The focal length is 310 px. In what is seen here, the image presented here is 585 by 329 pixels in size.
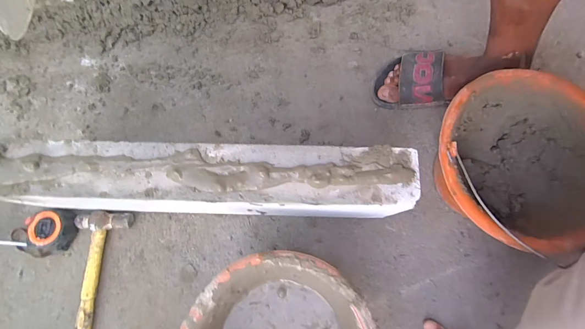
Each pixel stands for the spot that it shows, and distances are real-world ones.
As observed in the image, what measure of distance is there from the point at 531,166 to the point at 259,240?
483 mm

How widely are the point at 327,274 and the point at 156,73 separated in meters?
0.536

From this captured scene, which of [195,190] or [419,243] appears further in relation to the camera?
[419,243]

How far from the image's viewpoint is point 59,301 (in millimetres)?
540

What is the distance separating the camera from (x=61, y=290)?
54.6cm

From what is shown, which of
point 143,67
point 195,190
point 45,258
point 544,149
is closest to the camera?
point 195,190

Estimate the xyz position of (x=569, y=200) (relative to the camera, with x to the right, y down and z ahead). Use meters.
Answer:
(0.426, 0.055, 0.471)

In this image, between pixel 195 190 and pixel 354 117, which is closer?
pixel 195 190

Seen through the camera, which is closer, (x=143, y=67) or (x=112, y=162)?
(x=112, y=162)

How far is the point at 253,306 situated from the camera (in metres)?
0.455

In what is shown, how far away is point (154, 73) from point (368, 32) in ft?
1.525

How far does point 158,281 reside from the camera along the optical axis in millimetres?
545

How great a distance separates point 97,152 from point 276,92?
35.0 cm

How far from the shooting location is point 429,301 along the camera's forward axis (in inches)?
20.83

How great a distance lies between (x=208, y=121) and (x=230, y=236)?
9.15 inches

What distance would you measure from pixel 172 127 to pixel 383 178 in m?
0.434

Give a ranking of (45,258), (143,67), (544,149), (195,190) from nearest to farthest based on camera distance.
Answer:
(195,190)
(544,149)
(45,258)
(143,67)

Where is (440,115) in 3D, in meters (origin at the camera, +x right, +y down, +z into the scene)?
(0.293, -0.098, 0.608)

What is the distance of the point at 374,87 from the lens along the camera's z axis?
0.615 metres

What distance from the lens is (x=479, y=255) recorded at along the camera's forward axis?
546 mm

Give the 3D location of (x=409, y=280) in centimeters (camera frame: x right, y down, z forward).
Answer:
(20.6, 20.4, 53.9)

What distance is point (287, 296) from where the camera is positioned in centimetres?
45.7

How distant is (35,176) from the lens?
1.252ft
